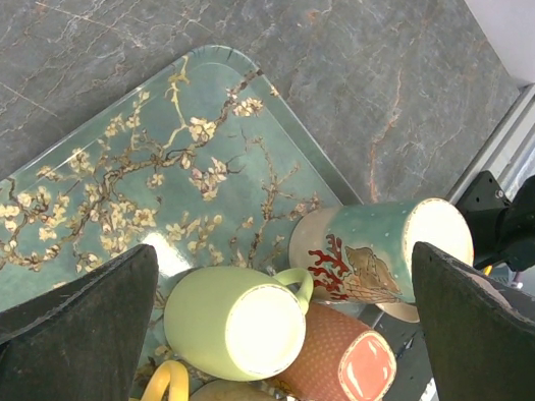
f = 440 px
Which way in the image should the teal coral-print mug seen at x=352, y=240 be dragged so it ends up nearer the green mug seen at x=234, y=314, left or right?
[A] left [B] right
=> [A] left
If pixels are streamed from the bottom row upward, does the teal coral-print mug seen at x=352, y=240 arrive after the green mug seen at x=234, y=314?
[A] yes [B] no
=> [A] yes
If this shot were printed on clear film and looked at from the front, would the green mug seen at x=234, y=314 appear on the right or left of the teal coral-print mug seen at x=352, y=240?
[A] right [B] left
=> [B] left
